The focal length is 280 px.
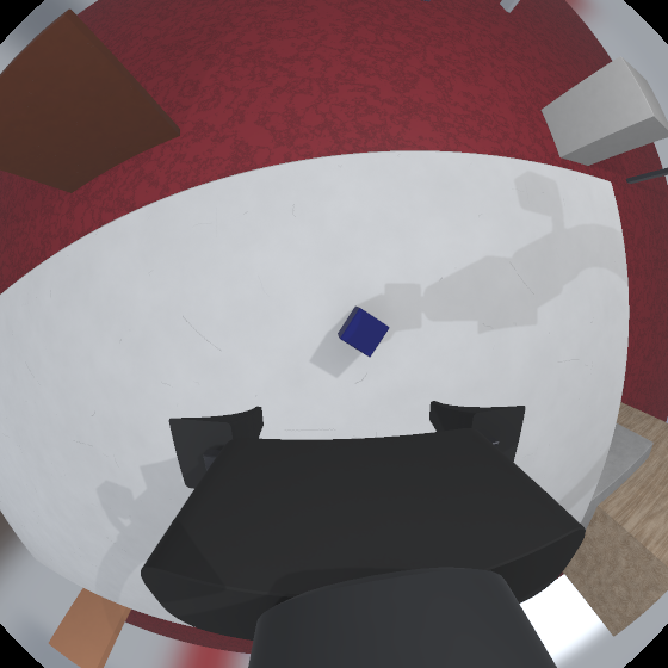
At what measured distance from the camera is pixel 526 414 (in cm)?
27.6

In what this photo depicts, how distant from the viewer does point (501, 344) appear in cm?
25.9

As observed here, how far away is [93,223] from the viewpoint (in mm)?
1043

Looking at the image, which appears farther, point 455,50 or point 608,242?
point 455,50

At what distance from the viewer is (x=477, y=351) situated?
0.848 feet

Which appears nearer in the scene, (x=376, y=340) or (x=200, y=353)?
(x=376, y=340)

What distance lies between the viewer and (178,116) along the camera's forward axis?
0.987m

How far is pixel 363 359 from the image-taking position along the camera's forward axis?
25.3cm

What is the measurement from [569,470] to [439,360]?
0.363 metres

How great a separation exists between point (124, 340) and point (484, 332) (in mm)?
383

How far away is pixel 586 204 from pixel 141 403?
0.627 m

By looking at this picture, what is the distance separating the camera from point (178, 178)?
105.2 cm

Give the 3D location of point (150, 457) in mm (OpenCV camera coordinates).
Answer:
(-222, 150, 259)

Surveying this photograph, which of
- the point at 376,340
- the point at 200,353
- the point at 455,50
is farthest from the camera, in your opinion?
the point at 455,50

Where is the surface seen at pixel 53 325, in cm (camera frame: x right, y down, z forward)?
(-37.0, -1.2, 22.7)

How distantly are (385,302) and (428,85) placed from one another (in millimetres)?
1644

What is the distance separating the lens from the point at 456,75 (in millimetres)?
1013
